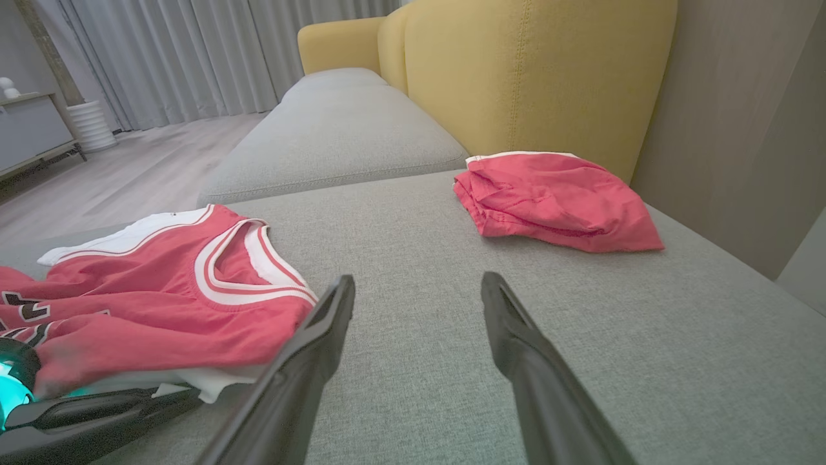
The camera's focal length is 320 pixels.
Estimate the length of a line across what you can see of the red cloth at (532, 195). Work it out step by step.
Real span ≈ 18.6 cm
Edge pixels: (454, 184), (648, 213)
Span in the image = √((648 - 454)² + (213 - 184)²) = 196 px
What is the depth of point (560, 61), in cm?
49.8
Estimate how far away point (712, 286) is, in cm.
23.2
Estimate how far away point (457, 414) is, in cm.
16.8
